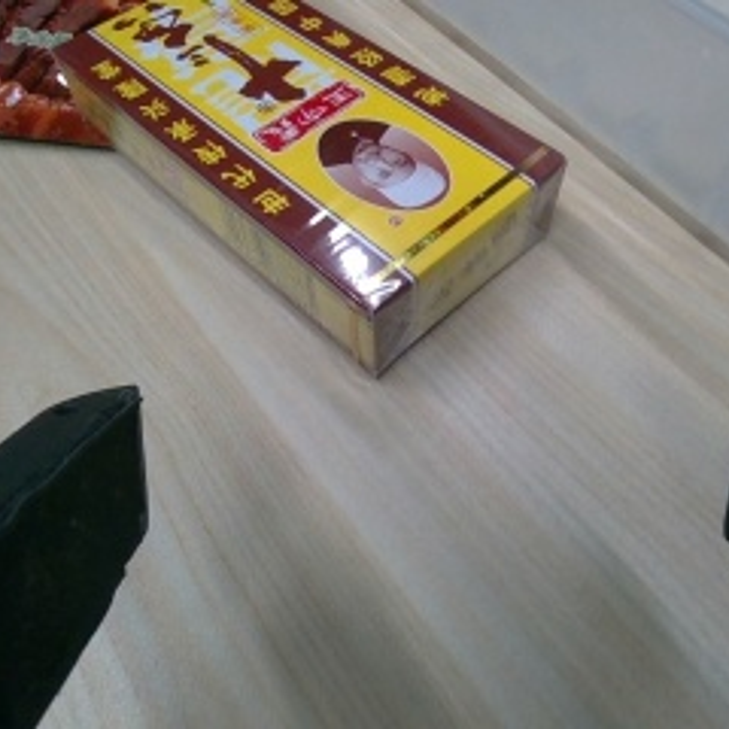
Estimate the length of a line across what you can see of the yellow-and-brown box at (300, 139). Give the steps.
Actual size: about 5.9 cm
Endpoints: (219, 233), (381, 48)
Size in the image = sqrt((381 - 219)^2 + (233 - 48)^2) = 246 px
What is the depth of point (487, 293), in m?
0.152
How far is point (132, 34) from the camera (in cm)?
17.0
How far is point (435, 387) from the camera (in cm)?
14.1
